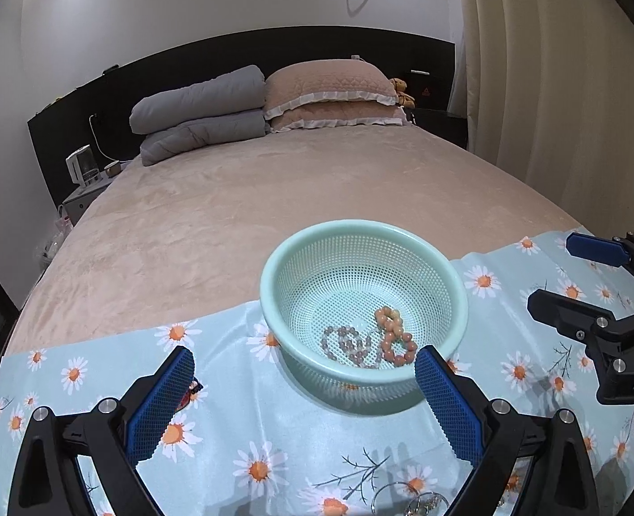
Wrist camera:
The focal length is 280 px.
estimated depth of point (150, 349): 28.6 centimetres.
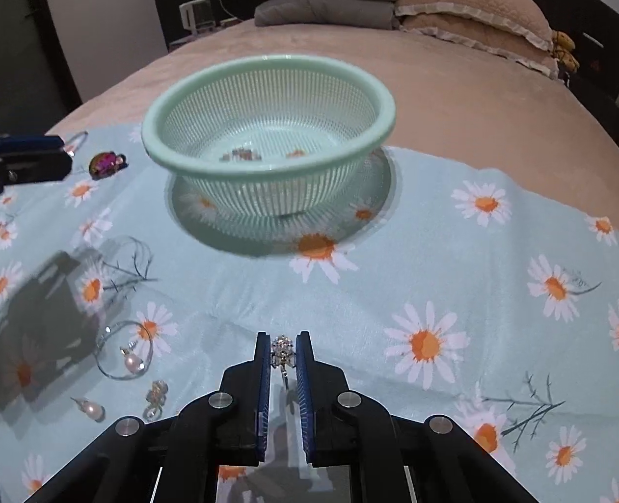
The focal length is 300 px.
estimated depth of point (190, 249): 21.8 centimetres.
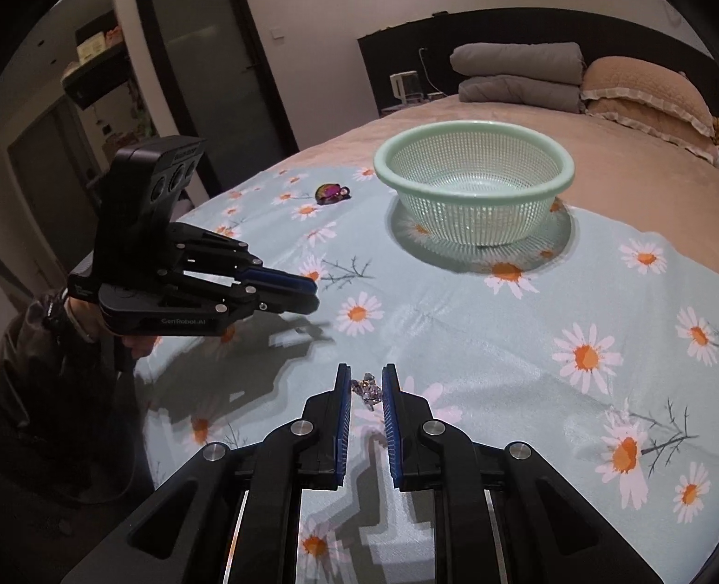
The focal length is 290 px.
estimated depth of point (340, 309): 24.0 centimetres.
